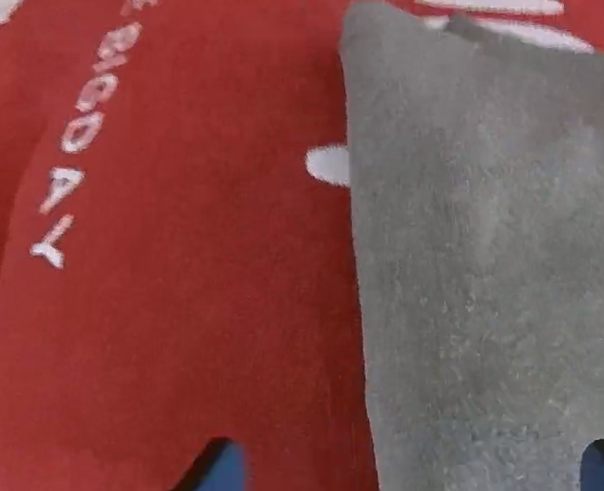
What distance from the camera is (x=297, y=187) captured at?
242 millimetres

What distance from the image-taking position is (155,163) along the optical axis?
0.882ft

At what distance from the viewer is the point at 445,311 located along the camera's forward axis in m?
0.162

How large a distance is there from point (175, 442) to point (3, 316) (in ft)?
0.507

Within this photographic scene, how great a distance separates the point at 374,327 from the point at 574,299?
7.5cm

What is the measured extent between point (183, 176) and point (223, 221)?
4.0cm

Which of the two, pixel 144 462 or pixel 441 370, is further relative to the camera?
pixel 144 462

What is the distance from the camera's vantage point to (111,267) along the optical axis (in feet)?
0.828

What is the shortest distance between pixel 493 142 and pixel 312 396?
0.442 feet

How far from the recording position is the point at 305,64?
27.3 cm

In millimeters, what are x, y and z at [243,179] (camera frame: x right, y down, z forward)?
(-31, -34, 251)

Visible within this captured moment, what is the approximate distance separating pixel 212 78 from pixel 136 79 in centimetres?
6.0

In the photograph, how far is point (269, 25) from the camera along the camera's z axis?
11.57 inches

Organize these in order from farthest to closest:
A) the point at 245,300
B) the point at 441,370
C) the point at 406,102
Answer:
1. the point at 245,300
2. the point at 406,102
3. the point at 441,370

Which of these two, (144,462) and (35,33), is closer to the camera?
(144,462)

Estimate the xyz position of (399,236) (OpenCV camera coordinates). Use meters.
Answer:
(0.036, -0.004, 0.178)

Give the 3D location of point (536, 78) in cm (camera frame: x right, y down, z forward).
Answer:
(10.3, -8.0, 19.5)

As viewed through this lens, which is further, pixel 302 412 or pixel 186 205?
pixel 186 205

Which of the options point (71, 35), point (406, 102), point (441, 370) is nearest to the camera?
point (441, 370)

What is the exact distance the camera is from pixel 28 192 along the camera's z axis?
29.8 cm

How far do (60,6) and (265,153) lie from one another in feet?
0.979

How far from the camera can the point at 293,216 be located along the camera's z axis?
23.8cm

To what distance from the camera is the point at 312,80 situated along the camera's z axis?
0.874 feet
